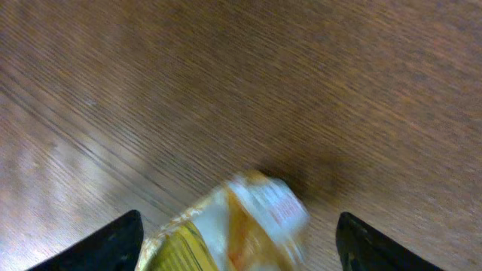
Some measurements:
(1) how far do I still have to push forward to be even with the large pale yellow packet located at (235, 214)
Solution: 0.5 in ahead.
